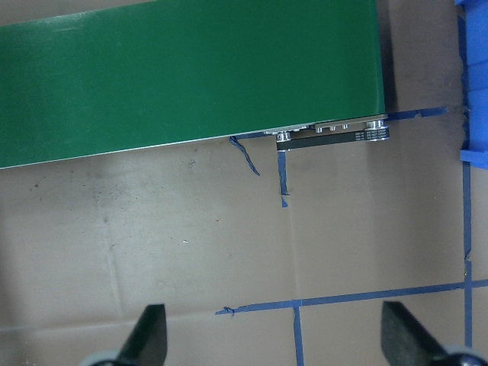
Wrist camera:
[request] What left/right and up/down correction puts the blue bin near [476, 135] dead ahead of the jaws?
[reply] For a straight-on approach to the blue bin, shift the end effector 27.2 cm to the right and 8.5 cm up.
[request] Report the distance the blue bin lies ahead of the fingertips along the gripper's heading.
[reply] Moving straight along its axis, the tool tip reaches the level of the blue bin after 28.7 cm.
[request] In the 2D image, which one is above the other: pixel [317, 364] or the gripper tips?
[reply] The gripper tips appear above pixel [317, 364] in the 2D image.
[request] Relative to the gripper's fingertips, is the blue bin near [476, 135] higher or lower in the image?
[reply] The blue bin near [476, 135] is higher in the image.
